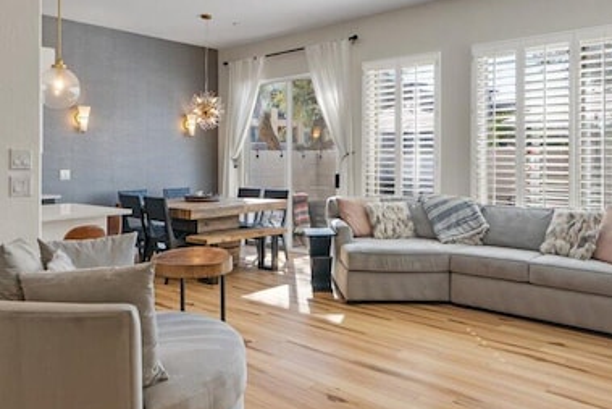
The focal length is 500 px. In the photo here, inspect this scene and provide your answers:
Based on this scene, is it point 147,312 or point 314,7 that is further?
point 314,7

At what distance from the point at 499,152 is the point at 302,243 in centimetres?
293

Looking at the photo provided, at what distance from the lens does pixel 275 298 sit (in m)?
4.68

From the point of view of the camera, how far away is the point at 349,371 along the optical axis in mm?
3175

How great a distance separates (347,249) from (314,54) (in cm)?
302

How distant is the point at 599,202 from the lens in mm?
4656

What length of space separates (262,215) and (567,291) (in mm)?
3640

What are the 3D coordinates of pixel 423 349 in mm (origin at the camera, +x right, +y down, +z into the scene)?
(776, 954, 3542)

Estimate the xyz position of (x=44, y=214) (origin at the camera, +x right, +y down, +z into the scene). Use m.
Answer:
(-1.93, 0.07, 3.59)

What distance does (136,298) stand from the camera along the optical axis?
5.73ft

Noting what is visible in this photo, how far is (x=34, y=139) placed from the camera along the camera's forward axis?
263 cm

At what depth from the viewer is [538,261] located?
4149mm

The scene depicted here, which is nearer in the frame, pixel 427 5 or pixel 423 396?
pixel 423 396

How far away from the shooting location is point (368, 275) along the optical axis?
4.52 m

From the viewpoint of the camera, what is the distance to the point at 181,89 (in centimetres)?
714

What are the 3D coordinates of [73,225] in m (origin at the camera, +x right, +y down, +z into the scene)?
(-1.78, 0.16, 3.75)

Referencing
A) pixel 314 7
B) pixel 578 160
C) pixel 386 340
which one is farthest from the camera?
pixel 314 7

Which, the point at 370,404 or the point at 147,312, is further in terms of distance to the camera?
the point at 370,404

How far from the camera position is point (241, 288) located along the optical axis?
16.4ft

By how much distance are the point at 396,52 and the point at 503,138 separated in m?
1.56

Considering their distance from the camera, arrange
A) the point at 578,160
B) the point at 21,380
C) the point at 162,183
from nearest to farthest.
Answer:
the point at 21,380
the point at 578,160
the point at 162,183

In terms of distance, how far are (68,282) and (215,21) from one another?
501 centimetres

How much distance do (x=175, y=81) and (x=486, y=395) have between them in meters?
5.75
